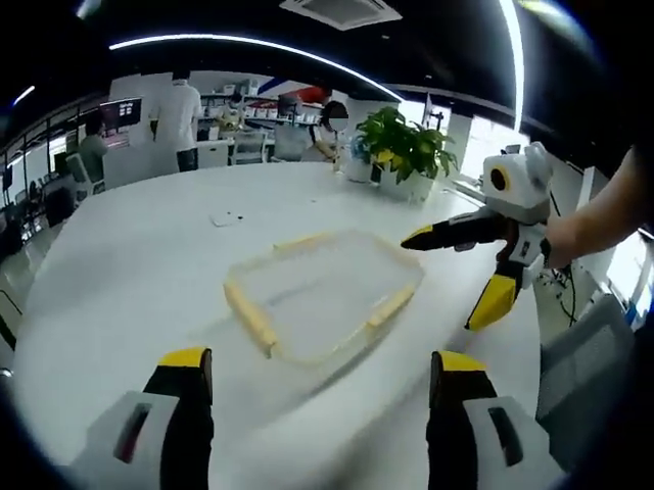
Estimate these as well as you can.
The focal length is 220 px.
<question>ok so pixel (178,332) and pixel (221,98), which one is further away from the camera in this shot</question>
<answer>pixel (221,98)</answer>
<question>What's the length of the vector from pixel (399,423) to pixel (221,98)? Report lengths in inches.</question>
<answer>229.6 in</answer>
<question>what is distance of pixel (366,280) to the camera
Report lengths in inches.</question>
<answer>11.8 in</answer>
